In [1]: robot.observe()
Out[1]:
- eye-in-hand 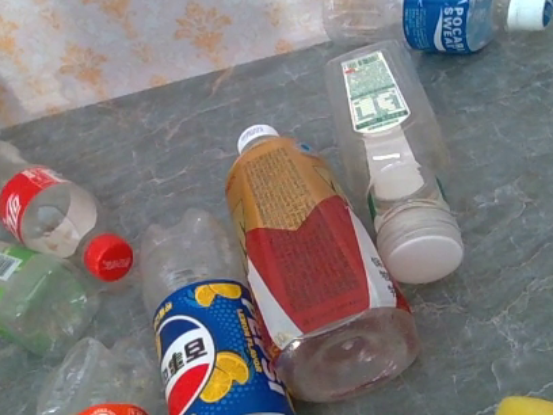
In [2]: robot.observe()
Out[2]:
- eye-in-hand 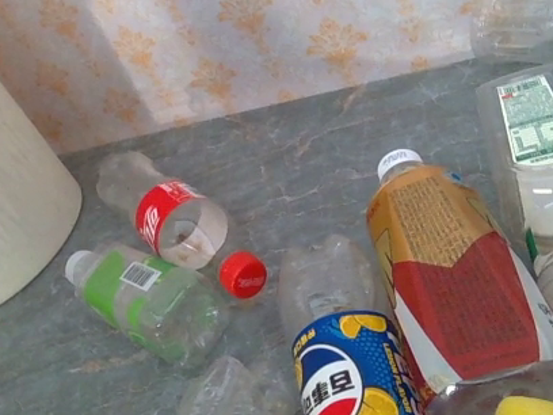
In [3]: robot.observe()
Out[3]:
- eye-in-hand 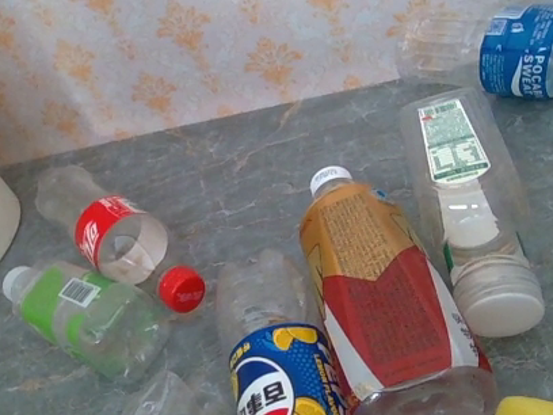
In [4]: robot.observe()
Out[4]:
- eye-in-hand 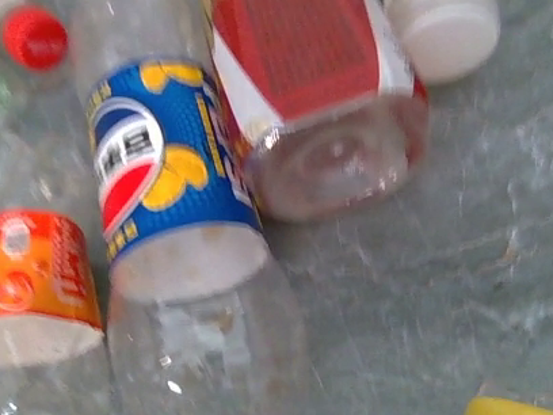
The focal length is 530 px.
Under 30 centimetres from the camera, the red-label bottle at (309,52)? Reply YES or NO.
YES.
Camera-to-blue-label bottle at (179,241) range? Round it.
~16 centimetres.
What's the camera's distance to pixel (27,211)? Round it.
~19 centimetres.
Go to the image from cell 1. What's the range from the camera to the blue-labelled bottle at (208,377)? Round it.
~23 centimetres.
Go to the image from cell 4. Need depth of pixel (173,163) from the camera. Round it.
~18 centimetres.
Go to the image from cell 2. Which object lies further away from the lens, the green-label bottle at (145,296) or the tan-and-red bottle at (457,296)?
The green-label bottle.
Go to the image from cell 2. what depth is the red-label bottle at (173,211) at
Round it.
~39 centimetres.
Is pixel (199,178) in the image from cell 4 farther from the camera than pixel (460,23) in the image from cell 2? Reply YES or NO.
NO.
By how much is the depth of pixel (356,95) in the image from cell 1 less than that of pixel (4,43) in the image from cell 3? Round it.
24 centimetres.
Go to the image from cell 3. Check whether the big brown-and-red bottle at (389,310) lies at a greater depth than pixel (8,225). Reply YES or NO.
NO.
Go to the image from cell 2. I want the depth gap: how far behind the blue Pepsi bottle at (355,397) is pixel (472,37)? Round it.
~20 centimetres.
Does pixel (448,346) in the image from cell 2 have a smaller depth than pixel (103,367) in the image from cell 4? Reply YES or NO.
NO.
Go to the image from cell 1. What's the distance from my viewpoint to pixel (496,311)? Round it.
~27 centimetres.
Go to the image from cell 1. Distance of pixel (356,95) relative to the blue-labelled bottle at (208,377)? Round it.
~19 centimetres.
